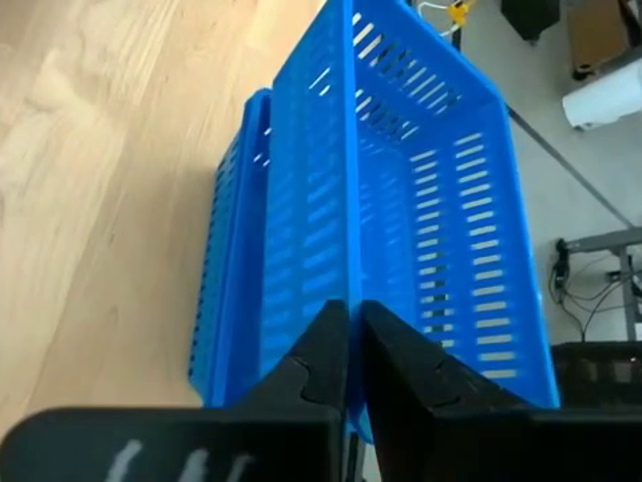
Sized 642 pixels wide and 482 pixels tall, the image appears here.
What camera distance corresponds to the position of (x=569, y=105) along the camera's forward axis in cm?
276.1

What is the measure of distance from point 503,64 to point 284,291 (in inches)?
103.22

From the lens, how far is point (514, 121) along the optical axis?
231.0cm

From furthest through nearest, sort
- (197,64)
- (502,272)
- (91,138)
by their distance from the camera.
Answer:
(197,64) → (91,138) → (502,272)

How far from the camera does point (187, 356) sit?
0.706 ft

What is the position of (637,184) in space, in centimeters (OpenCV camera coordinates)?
(235.1, -42.2, 327.3)

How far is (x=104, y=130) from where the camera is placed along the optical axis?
0.703 ft

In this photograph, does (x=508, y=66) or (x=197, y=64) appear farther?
(x=508, y=66)

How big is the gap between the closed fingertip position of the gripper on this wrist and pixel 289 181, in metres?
0.059

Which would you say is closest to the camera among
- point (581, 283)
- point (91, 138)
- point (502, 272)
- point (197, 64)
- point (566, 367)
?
point (502, 272)

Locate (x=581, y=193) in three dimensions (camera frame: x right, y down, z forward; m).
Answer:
(1.571, -0.286, 2.657)

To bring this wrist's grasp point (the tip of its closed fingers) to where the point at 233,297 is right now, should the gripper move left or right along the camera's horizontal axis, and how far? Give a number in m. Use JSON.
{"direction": "left", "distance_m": 0.041}

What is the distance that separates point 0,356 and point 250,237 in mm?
111

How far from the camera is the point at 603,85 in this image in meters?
2.625

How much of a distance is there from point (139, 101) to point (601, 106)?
3.095 m

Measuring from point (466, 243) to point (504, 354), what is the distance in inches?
2.07

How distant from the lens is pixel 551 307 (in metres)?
2.092

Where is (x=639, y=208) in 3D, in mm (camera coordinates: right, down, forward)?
(2319, -238, 3202)

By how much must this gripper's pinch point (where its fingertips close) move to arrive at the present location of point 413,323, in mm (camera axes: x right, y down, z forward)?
(36, 19, 96)

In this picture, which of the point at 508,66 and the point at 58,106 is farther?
the point at 508,66

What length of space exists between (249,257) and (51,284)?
0.296 feet

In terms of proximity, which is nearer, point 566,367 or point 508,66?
point 566,367

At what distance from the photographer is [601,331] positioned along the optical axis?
228.0cm

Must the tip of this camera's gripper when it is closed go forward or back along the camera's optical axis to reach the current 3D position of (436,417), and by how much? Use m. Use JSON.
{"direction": "back", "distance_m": 0.054}

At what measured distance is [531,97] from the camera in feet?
8.203

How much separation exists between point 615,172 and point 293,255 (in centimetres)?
361.2

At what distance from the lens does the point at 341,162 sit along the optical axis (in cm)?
12.0
